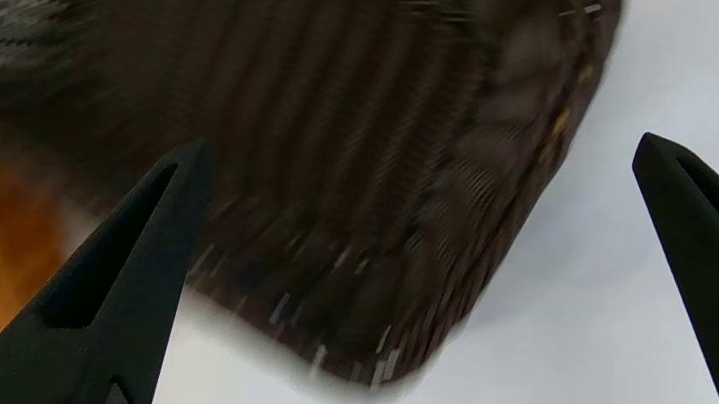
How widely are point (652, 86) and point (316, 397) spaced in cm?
26.4

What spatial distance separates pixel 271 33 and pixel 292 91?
36 mm

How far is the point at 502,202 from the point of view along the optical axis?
226mm

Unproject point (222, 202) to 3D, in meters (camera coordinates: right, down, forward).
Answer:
(-0.082, 0.000, 0.336)

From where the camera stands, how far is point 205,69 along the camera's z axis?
329 mm

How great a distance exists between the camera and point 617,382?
1.010 feet

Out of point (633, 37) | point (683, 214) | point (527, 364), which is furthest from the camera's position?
point (527, 364)

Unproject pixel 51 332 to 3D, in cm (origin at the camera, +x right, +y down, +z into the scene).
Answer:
(-4.1, 1.7, 7.6)

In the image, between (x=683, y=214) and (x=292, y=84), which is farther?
(x=292, y=84)

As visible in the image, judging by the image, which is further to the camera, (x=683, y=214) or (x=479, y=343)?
(x=479, y=343)

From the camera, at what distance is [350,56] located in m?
0.309

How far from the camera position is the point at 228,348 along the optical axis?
35.8 cm

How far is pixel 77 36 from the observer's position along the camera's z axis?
343mm

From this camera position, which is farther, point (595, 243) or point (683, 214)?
point (595, 243)

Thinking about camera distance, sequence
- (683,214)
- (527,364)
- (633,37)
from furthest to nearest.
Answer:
(527,364)
(633,37)
(683,214)

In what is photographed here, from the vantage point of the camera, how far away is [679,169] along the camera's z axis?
0.106m

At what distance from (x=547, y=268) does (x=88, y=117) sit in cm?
28.9

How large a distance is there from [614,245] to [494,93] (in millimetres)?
105

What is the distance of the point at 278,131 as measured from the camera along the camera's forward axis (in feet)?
1.065

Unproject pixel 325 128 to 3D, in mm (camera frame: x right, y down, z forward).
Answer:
(-19, -43, 318)

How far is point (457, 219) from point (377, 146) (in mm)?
60

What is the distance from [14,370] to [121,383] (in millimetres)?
15

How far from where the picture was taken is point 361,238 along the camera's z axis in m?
0.322
